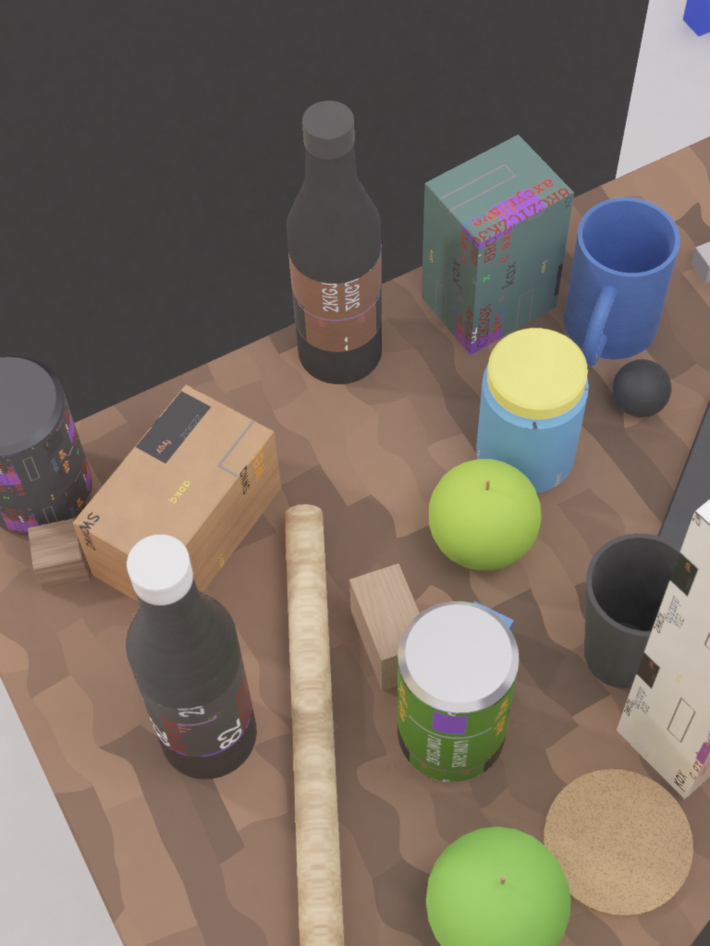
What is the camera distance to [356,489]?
1.01 metres

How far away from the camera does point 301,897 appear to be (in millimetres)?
854

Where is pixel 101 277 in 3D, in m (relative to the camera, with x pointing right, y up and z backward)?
(-0.246, 0.190, -1.460)

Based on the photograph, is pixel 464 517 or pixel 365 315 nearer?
pixel 464 517

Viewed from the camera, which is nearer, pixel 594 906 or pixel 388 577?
pixel 594 906

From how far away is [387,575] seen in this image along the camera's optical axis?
926 mm

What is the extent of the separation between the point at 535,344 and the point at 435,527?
13.1 centimetres

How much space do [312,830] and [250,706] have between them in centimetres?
8.0

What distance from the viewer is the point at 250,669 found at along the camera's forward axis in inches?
37.30

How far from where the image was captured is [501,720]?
2.776ft

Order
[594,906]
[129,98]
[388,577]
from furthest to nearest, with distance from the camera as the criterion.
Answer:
[129,98]
[388,577]
[594,906]

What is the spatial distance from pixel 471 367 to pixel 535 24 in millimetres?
573

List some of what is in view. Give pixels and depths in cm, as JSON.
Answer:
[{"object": "jar", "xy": [533, 405], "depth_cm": 91.6}, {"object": "bottle", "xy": [188, 664], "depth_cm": 78.0}]

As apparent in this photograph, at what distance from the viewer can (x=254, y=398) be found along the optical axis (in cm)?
105.1

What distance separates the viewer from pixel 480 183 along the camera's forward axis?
0.98 meters

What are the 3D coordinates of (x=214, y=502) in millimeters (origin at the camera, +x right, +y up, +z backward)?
(-87, -18, -925)

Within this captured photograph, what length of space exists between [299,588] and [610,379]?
27.6 centimetres

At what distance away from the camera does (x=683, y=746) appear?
852 millimetres
